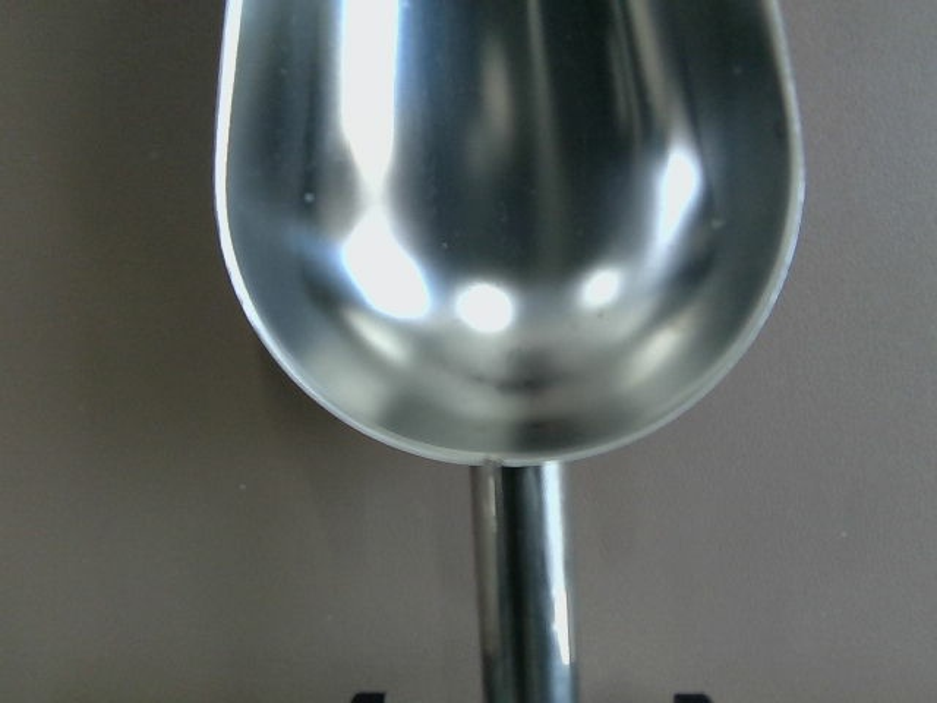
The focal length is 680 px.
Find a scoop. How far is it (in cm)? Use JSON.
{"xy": [508, 220], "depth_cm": 14.0}
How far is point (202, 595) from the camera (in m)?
0.178
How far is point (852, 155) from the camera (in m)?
0.151
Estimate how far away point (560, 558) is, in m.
0.131
